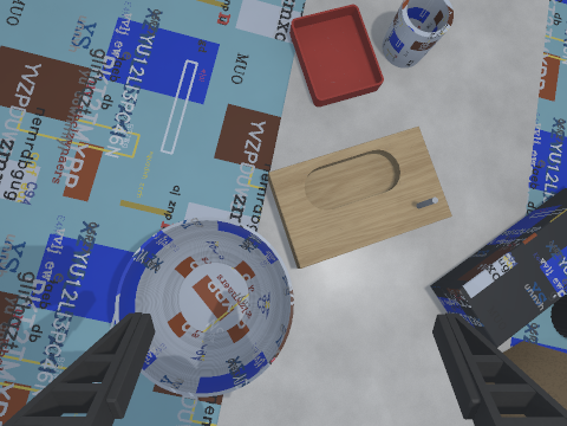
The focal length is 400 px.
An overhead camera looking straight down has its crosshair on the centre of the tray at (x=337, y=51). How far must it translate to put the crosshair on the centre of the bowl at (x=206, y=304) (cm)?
24

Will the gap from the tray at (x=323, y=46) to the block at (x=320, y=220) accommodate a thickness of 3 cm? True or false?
True

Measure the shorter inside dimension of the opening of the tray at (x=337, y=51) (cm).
6

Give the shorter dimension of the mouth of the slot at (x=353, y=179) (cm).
4

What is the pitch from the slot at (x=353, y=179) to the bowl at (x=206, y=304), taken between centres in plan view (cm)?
15

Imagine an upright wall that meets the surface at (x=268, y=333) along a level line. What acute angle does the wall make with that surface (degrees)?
27

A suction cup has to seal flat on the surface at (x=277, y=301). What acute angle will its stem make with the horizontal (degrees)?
27

